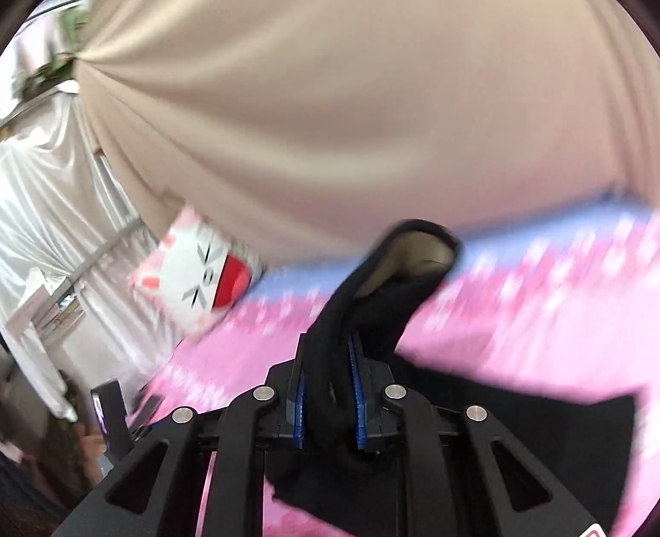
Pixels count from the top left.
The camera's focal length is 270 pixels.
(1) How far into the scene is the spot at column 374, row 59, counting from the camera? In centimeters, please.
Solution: 24.9cm.
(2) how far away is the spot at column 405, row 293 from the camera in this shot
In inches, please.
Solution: 4.8in.
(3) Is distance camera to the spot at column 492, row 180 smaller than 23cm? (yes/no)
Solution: No.
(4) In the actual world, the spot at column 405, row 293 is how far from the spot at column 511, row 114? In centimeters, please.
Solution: 29.4cm.
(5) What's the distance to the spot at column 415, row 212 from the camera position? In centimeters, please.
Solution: 39.7cm.
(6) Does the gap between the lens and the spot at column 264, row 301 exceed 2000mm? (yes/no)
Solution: No.
